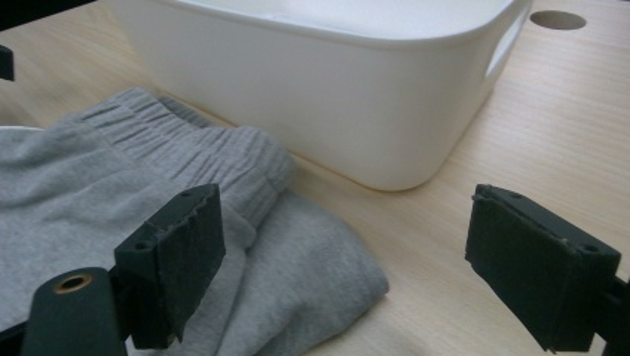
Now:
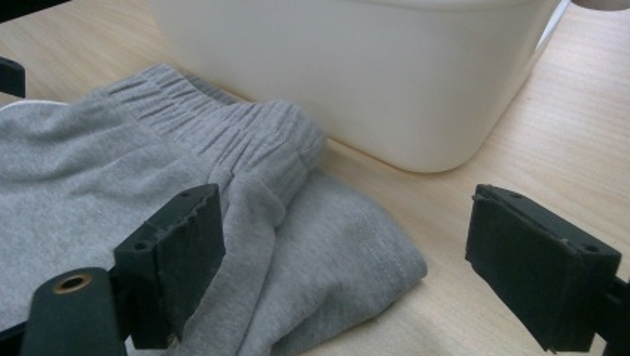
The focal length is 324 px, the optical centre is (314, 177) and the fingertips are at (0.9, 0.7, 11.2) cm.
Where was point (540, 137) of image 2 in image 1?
[498, 153]
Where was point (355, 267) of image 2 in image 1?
[320, 287]
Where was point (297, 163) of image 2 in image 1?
[266, 187]
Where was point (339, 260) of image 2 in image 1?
[304, 280]
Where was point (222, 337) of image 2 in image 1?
out of view
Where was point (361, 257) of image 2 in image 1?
[326, 276]
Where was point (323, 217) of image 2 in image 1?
[291, 238]
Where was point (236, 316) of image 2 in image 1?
[205, 339]
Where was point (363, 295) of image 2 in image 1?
[327, 314]
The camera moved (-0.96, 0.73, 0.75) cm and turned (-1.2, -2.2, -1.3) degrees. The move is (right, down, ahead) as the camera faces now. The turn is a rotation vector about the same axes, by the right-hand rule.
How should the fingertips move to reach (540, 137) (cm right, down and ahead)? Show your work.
Match in image 1: (498, 153)
Lens distortion: small
With the camera's turn undone = (498, 153) rotated by (1.2, 2.2, 1.3) degrees = (516, 150)
Parallax in x = 516 - 540 = -24 px
Pixels from centre = 516 - 314 = 202 px
Depth = (focal length × move right - pixels from centre × move ahead) / parallax = (324 × (-0.96) - 202 × 0.75) / (-24) = (-311.04 - 151.5) / (-24) = -462.54 / (-24) = 19.3 cm
Right of the camera = (x - centre x) × depth / focal length = (540 - 314) × 19.3 / 324 = 13.5 cm
Down from the camera = (y - centre y) × depth / focal length = (137 - 177) × 19.3 / 324 = -2.4 cm
Offset = (right, down, depth) - fingertips = (13.5, -2.4, 19.3) - (0.9, 0.7, 11.2) = (12.6, -3.1, 8.1) cm
Between the fingers? no
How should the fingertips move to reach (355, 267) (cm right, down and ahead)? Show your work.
Match in image 1: (320, 287)
Lens distortion: small
With the camera's turn undone = (320, 287) rotated by (1.2, 2.2, 1.3) degrees = (330, 280)
Parallax in x = 330 - 355 = -25 px
Pixels from centre = 330 - 314 = 16 px
Depth = (focal length × move right - pixels from centre × move ahead) / parallax = (324 × (-0.96) - 16 × 0.75) / (-25) = (-311.04 - 12) / (-25) = -323.04 / (-25) = 12.9 cm
Right of the camera = (x - centre x) × depth / focal length = (355 - 314) × 12.9 / 324 = 1.6 cm
Down from the camera = (y - centre y) × depth / focal length = (267 - 177) × 12.9 / 324 = 3.6 cm
Offset = (right, down, depth) - fingertips = (1.6, 3.6, 12.9) - (0.9, 0.7, 11.2) = (0.7, 2.9, 1.7) cm
Between the fingers? no
